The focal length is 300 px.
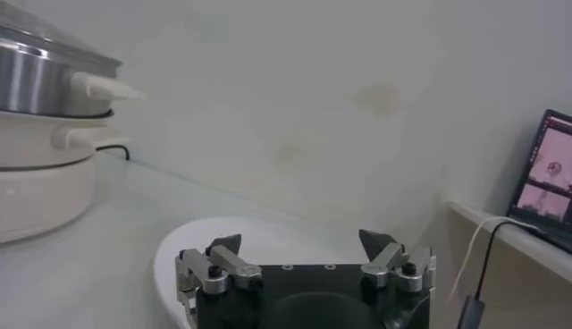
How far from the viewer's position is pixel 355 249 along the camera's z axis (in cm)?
62.0

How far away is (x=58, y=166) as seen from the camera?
1.083 ft

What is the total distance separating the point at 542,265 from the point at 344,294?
455 millimetres

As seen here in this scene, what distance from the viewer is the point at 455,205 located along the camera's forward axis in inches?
26.70

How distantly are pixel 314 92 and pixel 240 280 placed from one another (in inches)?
22.18

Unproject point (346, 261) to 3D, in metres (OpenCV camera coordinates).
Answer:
(0.107, 0.169, 0.544)

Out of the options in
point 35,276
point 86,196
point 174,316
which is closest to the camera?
point 174,316

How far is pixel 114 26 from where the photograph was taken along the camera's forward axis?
66.0 cm

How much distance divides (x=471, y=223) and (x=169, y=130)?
685mm

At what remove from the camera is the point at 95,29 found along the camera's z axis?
660 millimetres

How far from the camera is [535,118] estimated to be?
66.4 cm

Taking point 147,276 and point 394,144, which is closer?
point 147,276

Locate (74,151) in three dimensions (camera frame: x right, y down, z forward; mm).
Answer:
(-246, -21, 336)

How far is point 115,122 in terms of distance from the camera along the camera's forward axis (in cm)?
67.6

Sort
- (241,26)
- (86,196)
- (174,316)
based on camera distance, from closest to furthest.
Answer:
(174,316) → (86,196) → (241,26)

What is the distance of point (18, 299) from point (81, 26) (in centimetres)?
63.2

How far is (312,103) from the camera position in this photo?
2.168ft

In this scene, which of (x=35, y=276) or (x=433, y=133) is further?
(x=433, y=133)

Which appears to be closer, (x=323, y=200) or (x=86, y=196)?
(x=86, y=196)

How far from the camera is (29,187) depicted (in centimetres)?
30.8

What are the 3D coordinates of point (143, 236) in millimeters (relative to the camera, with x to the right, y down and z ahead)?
(-207, 95, 418)

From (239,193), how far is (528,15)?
0.74m

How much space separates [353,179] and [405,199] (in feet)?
0.45
